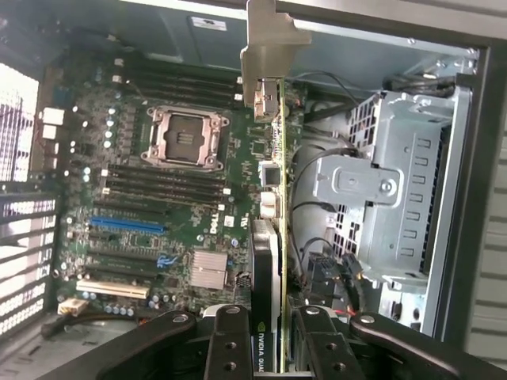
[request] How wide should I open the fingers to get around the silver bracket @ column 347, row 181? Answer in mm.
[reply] 48 millimeters.
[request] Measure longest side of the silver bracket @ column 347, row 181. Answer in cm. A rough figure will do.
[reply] 9 centimeters.
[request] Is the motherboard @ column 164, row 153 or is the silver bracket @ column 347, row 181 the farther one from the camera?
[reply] The motherboard.
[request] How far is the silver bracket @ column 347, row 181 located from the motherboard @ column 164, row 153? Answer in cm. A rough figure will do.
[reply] 22 centimeters.
